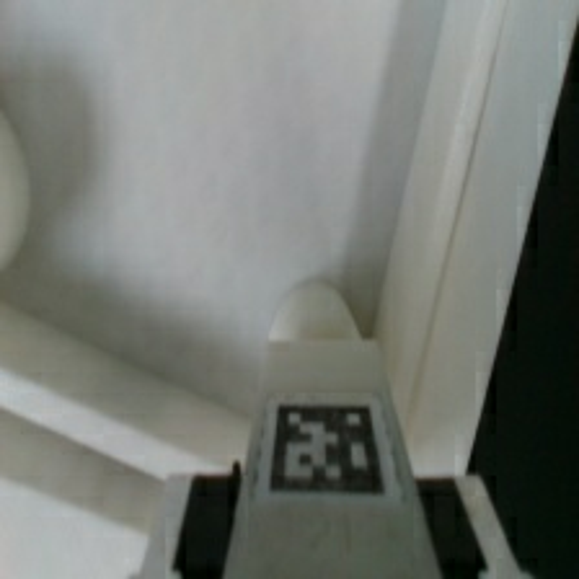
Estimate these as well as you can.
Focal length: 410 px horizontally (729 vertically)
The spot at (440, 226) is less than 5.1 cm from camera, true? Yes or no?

No.

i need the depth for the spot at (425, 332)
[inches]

Around 4.7 in.

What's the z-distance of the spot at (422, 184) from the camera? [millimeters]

Its depth is about 126 mm.

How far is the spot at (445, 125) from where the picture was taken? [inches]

It's 4.6 in away.

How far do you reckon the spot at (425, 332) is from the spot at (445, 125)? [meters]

It comes to 0.034 m.

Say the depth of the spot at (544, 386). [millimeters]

Maybe 157 mm.

